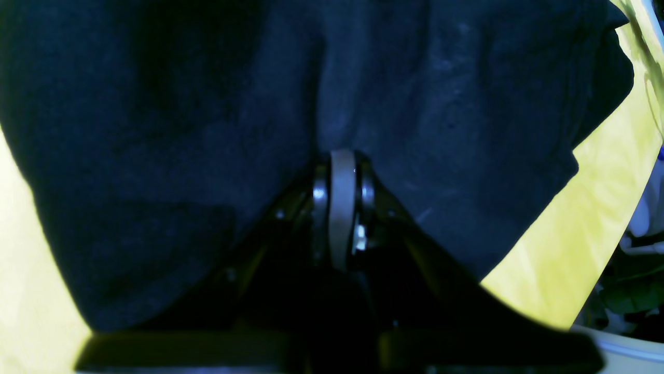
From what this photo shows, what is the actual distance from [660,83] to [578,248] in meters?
0.31

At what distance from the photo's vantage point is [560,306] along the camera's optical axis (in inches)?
8.27

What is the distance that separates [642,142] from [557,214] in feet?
0.69

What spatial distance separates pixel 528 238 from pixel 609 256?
5.02 inches

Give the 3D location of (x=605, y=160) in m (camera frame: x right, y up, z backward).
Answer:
(0.259, 0.028, -0.269)

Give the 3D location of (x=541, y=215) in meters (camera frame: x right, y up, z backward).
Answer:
(0.154, -0.020, -0.212)

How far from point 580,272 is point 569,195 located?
0.06 m

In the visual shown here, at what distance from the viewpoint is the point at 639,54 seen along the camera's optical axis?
0.32m

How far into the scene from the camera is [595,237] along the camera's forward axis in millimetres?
247

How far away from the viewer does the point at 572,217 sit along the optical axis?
0.23 m

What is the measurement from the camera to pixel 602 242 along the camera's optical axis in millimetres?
252

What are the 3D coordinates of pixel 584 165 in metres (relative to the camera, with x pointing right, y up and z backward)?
(0.220, 0.021, -0.248)

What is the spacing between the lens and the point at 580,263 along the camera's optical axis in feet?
0.76

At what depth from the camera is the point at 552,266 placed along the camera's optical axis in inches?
8.34

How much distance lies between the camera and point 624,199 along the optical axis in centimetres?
28.3

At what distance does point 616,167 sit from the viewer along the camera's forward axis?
279 millimetres

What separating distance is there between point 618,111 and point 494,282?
265mm

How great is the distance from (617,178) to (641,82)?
0.491 feet
